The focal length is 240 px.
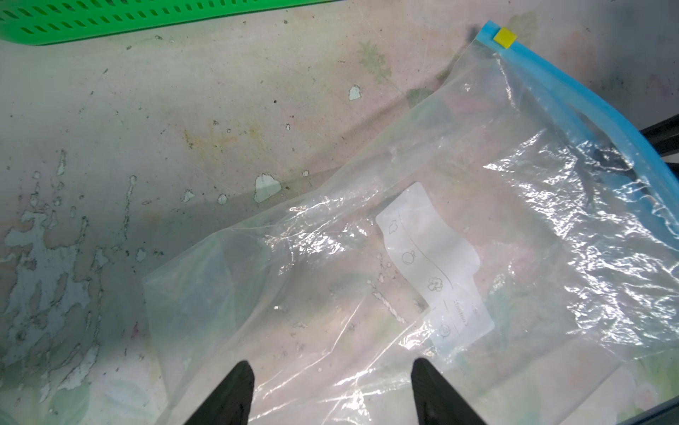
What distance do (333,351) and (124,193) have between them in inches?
6.91

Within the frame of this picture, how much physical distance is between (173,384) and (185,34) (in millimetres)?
226

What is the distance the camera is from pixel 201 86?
0.170 metres

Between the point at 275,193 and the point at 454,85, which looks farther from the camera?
the point at 454,85

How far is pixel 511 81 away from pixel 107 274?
1.098 feet

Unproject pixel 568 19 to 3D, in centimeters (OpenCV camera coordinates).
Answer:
(21.3, -17.5, 21.4)

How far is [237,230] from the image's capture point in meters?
0.168

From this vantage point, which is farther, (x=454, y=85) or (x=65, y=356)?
(x=454, y=85)

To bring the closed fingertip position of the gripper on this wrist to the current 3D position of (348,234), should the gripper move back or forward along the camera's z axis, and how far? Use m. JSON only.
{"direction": "forward", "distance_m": 0.082}

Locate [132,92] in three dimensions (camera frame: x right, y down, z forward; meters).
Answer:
(-0.137, -0.087, 0.163)

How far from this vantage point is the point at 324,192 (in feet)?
0.581

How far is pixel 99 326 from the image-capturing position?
0.153 metres

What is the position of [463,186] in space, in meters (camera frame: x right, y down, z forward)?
(0.104, -0.031, 0.188)

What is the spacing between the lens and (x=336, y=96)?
0.183 m

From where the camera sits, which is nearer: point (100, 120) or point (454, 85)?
point (100, 120)

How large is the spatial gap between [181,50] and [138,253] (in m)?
0.136

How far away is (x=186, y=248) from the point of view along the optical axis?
0.163 metres

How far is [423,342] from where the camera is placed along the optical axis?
0.181 meters

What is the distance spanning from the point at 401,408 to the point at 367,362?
0.041m

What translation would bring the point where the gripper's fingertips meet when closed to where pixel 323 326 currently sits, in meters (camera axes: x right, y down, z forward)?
(-0.006, 0.016, 0.076)

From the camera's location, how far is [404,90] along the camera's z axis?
190mm

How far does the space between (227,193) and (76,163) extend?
3.80 inches

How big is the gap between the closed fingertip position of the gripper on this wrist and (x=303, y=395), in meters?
0.095

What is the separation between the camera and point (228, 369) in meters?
0.162

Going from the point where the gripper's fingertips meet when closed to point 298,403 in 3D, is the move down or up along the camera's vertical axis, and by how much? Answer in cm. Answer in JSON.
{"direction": "down", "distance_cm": 6.4}
